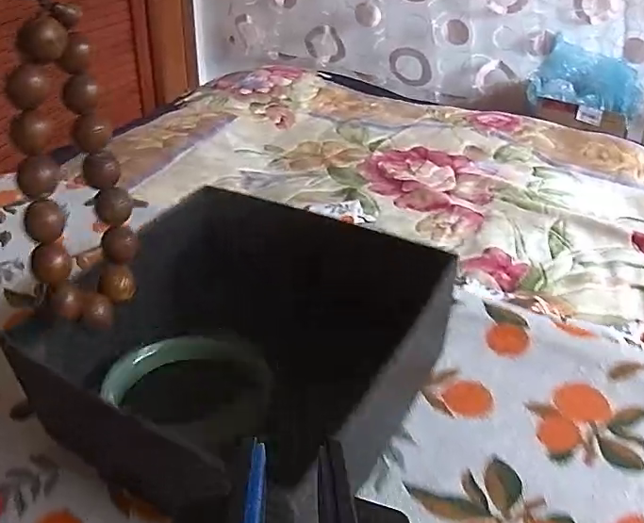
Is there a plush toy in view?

no

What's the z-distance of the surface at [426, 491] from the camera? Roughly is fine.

20 centimetres

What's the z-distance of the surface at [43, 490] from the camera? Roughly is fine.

19 centimetres

